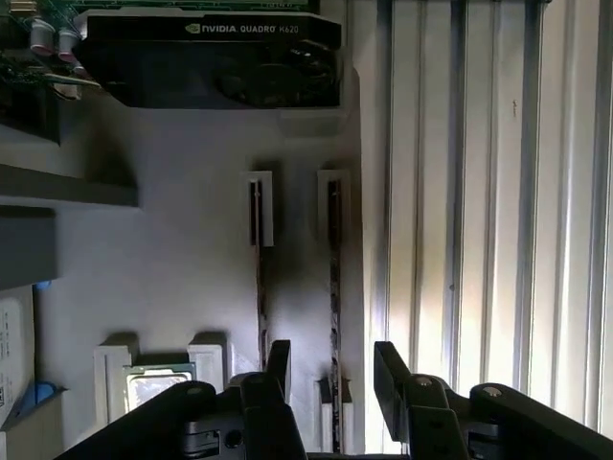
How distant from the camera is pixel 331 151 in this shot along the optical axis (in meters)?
0.195

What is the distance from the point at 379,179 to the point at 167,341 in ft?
0.463

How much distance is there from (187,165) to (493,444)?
0.564 ft

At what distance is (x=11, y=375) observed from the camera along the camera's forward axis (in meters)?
0.177

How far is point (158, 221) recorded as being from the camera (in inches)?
7.68

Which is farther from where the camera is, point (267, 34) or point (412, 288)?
point (412, 288)

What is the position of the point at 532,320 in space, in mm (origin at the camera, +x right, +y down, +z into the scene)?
(125, 48, 208)

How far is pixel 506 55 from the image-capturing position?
200 mm

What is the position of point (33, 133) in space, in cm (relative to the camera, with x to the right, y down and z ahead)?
(-13.1, -4.8, 17.9)

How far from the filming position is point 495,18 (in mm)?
199

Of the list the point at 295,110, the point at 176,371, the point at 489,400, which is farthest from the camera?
the point at 176,371

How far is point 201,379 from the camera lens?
190 mm

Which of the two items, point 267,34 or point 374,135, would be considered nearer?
point 267,34

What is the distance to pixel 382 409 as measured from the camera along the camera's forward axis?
0.448ft

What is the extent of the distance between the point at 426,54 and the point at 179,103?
13.0cm

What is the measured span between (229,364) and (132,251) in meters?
0.077

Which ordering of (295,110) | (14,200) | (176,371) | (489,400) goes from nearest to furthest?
(489,400) < (14,200) < (295,110) < (176,371)

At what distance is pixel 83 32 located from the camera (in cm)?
12.5

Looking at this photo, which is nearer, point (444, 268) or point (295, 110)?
point (295, 110)

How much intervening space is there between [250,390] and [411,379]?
4.8cm

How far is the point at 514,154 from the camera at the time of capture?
20.3cm

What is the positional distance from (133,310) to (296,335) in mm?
86

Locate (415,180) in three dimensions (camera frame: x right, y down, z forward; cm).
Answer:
(5.8, -2.9, 20.2)
